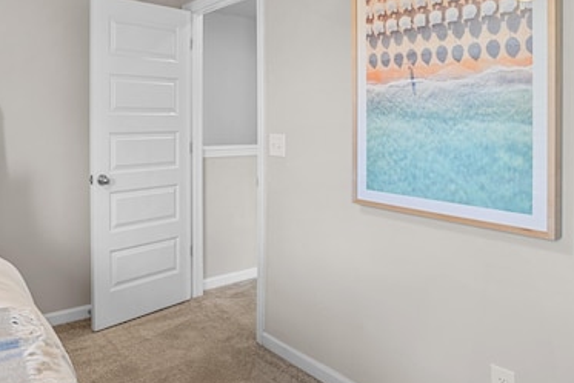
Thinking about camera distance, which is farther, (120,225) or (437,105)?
(120,225)

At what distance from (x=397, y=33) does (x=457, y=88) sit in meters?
0.35

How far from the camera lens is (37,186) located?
2.71 metres

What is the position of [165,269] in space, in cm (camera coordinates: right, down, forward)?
(-85, 54, 322)

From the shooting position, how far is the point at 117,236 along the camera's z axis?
9.52 feet

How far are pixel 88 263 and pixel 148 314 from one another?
0.53 m

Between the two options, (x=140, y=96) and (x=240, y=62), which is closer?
(x=140, y=96)

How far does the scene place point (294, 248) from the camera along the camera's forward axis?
8.49ft

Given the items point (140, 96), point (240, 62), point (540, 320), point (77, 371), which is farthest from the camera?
point (240, 62)

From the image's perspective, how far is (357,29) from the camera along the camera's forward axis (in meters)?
2.11

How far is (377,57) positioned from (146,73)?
158 centimetres

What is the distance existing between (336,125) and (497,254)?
87 cm

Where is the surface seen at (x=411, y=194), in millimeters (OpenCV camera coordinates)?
(493, 1, 2018)

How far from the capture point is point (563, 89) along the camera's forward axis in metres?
1.60

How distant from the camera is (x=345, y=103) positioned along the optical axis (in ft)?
7.31

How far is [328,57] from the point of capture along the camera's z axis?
2.28 meters

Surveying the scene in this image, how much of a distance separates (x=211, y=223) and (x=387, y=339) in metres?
1.79

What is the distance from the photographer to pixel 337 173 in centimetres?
232

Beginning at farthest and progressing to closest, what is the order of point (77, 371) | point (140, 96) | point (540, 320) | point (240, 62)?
1. point (240, 62)
2. point (140, 96)
3. point (77, 371)
4. point (540, 320)

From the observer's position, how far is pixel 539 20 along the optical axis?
5.21 feet

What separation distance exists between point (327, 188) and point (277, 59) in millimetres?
767

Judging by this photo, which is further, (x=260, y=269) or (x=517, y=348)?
(x=260, y=269)

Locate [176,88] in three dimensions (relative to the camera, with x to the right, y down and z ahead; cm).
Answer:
(-77, -72, 311)
